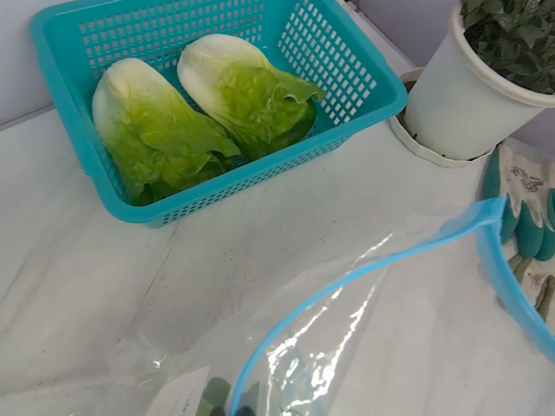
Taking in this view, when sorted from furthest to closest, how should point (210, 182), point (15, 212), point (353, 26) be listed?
point (353, 26) → point (15, 212) → point (210, 182)

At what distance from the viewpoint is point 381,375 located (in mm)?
390

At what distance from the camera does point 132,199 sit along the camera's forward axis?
1.110ft

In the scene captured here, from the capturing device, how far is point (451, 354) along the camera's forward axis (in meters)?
0.419

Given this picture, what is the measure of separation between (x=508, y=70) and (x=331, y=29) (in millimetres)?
205

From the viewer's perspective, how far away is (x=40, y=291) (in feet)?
1.118

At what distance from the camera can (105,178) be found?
303 millimetres

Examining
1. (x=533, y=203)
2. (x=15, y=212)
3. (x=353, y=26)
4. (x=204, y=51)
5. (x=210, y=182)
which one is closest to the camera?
(x=210, y=182)

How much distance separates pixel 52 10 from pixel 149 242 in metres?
0.255

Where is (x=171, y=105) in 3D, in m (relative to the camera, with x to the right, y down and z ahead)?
(-0.111, -0.099, 0.371)

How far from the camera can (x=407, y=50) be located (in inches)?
27.22

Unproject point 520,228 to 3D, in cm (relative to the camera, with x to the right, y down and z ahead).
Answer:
(30.6, 2.6, 49.8)

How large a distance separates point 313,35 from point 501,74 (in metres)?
0.227

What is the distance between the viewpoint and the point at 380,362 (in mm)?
397

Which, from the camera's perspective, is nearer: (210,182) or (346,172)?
(210,182)

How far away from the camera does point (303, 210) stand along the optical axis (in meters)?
0.459

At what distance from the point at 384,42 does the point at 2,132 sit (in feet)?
1.930

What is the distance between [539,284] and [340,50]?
36.7 centimetres

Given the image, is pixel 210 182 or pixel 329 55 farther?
pixel 329 55

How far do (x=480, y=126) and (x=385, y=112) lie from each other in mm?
143

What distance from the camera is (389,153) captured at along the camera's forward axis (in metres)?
0.535

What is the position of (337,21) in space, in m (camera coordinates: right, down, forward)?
(0.072, -0.219, 0.477)

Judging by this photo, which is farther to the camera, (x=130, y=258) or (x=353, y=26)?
(x=353, y=26)
